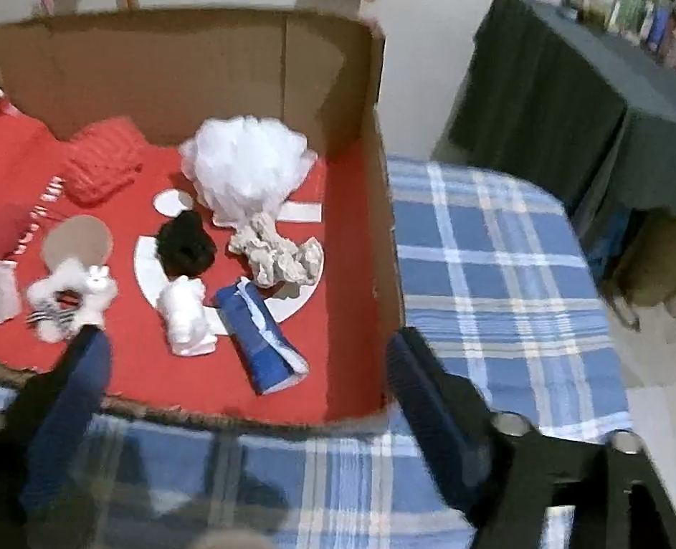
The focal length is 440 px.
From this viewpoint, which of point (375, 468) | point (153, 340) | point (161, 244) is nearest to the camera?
point (375, 468)

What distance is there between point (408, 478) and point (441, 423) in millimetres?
177

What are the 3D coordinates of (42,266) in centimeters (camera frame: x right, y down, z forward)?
(-21.7, -0.1, 27.6)

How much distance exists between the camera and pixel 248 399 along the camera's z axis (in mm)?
246

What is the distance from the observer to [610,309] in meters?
1.230

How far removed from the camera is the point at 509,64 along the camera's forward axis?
96.9cm

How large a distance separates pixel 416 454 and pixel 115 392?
180mm

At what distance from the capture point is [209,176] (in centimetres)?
30.1

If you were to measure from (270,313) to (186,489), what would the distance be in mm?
119

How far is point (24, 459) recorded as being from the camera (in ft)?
0.190

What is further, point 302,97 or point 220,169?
point 302,97

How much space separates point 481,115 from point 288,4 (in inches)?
24.48

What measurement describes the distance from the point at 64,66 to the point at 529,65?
94.2 centimetres

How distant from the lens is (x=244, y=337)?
0.259 metres

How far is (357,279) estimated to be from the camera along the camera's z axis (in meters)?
0.298

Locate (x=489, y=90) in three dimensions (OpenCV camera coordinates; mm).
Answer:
(438, -480, 1095)

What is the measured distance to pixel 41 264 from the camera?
0.277 metres

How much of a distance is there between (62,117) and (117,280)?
0.664ft

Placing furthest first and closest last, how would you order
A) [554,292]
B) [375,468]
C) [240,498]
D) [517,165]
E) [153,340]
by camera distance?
1. [517,165]
2. [554,292]
3. [153,340]
4. [375,468]
5. [240,498]

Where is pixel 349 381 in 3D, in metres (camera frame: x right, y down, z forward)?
(0.008, 0.063, 0.259)

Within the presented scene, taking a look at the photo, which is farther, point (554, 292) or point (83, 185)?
point (554, 292)

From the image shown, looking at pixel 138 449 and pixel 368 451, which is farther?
pixel 368 451

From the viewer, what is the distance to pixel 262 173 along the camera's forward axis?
11.88 inches
